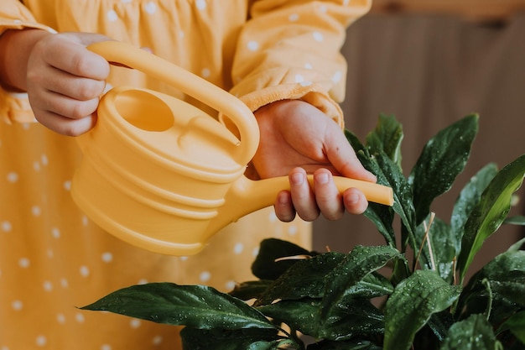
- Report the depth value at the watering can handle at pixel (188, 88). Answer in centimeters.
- 66.2 centimeters
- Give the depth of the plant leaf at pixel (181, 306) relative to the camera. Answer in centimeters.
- 69.4 centimeters
